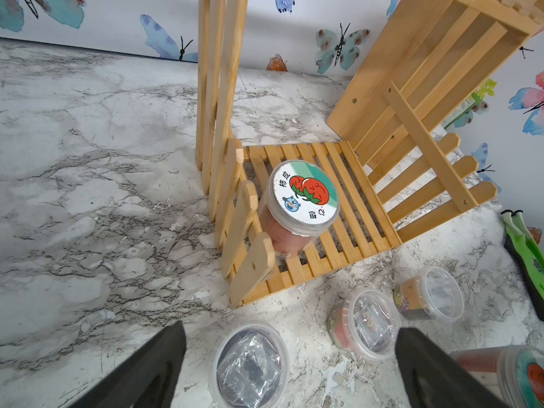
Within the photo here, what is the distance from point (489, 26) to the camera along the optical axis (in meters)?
0.230

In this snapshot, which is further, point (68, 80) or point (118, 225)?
point (68, 80)

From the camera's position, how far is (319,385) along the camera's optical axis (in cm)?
25.6

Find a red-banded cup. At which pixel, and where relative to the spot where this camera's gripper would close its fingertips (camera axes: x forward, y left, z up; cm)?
(362, 325), offset (14.6, -9.1, -7.2)

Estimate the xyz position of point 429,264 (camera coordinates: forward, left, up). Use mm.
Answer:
(387, -284, -101)

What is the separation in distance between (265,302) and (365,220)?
0.202 metres

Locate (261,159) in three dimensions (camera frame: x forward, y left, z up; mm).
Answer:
(361, 14, 64)

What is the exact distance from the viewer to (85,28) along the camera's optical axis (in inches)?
15.16

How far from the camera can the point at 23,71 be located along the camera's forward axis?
1.107 feet

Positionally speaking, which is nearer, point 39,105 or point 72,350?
point 72,350

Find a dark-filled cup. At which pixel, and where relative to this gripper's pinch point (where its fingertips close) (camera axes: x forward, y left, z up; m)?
(250,364), offset (0.102, 0.026, -0.077)

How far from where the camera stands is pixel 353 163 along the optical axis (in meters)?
0.419

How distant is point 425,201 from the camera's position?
1.050 ft

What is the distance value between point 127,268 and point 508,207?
2.930 ft

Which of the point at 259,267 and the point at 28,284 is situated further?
the point at 28,284

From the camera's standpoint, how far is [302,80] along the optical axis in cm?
53.2

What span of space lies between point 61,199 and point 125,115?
140 mm

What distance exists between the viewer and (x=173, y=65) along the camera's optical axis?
42.8 centimetres

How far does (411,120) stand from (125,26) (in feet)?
1.547

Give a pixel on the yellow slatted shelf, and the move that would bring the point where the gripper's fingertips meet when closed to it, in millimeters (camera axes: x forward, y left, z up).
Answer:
(358,218), offset (283, -141, 29)
